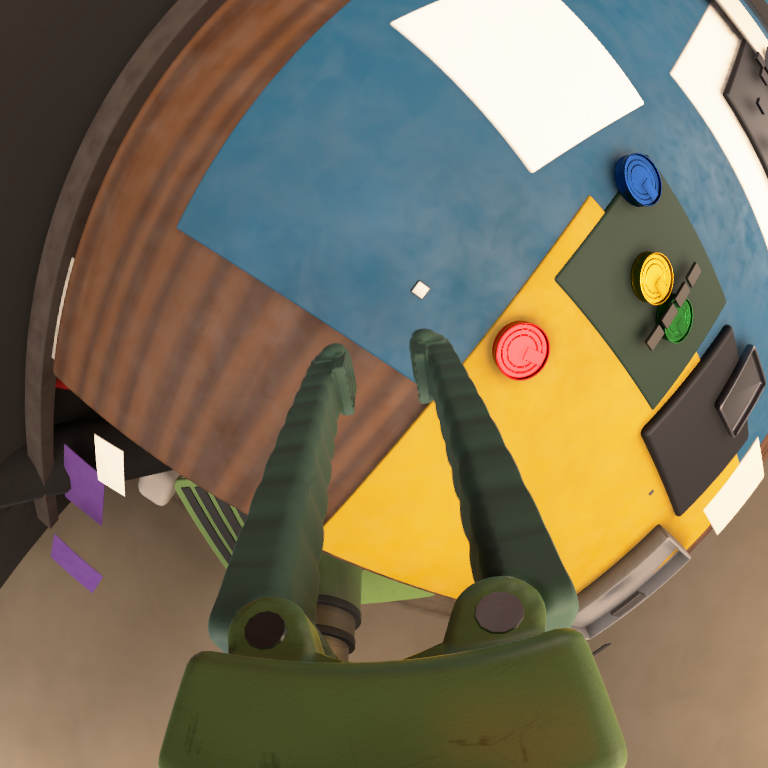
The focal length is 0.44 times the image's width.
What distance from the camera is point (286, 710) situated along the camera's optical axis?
3.1cm

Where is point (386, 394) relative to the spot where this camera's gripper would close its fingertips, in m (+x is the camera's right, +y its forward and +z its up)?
(0.004, 0.123, -0.023)

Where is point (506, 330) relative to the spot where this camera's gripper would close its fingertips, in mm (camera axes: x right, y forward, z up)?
(120, 77, 40)

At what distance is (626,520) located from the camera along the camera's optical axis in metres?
0.451

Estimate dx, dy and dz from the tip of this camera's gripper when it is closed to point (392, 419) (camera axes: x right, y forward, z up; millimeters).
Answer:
(10, 135, -51)

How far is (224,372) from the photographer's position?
1.125 feet

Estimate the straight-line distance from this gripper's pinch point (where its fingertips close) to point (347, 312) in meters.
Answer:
0.107

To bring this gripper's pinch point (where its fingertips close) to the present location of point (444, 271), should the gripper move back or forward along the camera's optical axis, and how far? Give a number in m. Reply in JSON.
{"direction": "forward", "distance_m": 0.070}

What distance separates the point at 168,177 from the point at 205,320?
0.548 feet

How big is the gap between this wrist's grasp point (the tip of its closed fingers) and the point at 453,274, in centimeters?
13.5

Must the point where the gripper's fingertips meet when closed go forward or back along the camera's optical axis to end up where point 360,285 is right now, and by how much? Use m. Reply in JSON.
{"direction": "forward", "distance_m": 0.074}

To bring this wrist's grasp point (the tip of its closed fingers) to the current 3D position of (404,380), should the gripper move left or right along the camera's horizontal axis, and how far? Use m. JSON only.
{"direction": "right", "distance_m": 0.022}

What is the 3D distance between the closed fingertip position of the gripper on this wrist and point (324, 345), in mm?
120

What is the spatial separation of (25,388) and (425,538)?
2.606ft

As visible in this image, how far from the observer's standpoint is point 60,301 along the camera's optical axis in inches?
14.36

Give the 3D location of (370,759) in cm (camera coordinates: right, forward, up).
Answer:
(-0.2, 2.3, -4.8)

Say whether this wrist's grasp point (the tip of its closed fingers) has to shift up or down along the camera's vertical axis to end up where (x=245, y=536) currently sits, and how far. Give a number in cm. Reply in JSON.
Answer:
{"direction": "down", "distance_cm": 5.5}

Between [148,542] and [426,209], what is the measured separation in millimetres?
1522

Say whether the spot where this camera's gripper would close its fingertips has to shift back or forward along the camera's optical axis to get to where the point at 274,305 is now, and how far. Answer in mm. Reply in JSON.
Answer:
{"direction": "forward", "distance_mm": 84}

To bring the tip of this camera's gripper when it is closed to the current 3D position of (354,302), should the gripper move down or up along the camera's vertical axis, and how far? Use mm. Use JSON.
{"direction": "up", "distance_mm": 65}
